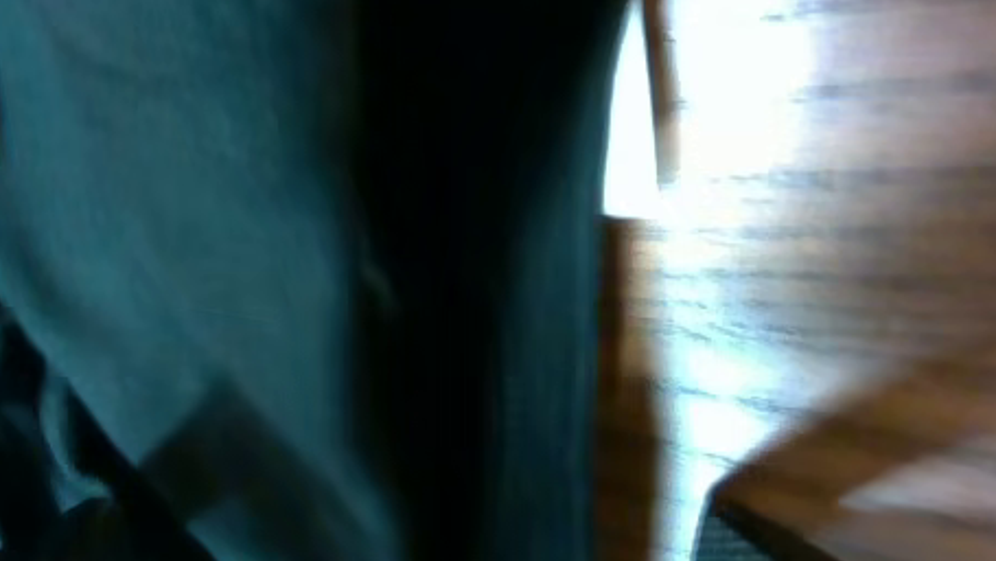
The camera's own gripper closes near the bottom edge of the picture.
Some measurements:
What two moves in the plane at right angles to the fingers would put the TCP in line with the dark cloth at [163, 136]?
(A) 3.1 cm left and 5.0 cm down
(B) 3.1 cm left and 5.0 cm up
(C) 3.1 cm right and 5.0 cm up
(D) 3.1 cm right and 5.0 cm down
-> B
What's the approach distance from the fingertips to the dark cloth?
(A) 1.6 cm
(B) 2.6 cm
-> A
